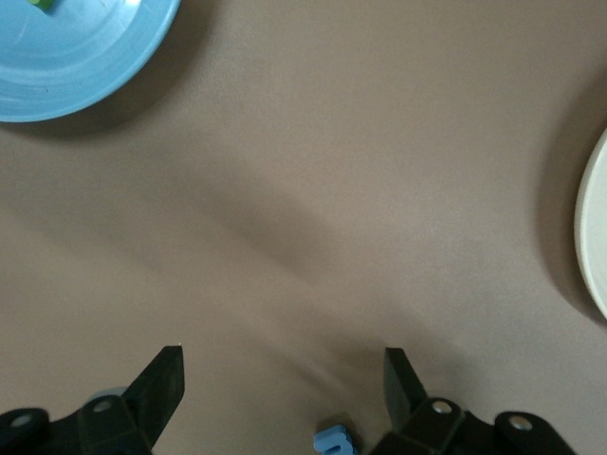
closer to viewer the blue letter located at <333, 442> vs the spot at <528, 20>: the spot at <528, 20>
the spot at <271, 209> depth value: 22.6 centimeters
the spot at <388, 190> distance to camera: 22.3 centimeters
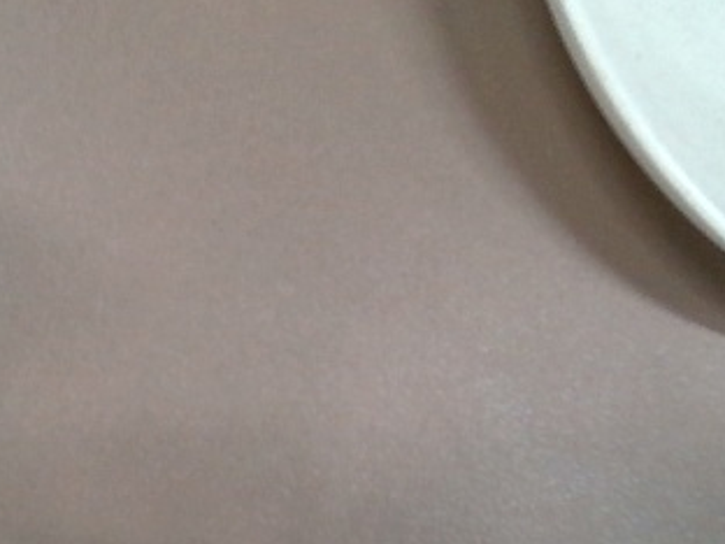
the spot at <45, 56> depth value: 15.3 centimeters
the spot at <600, 410> distance to camera: 17.4 centimeters
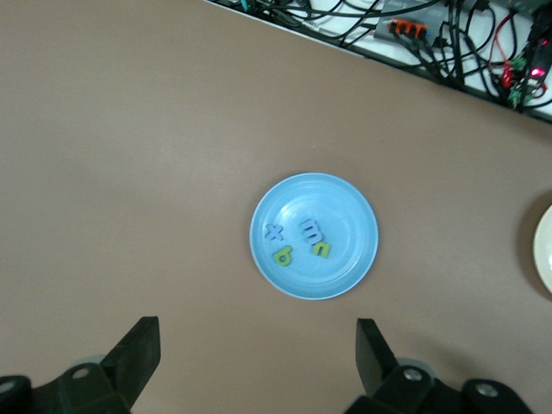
the blue plate located at <314, 235> depth value: 54.3 centimeters
the spot at <438, 18> distance to camera: 53.9 centimeters
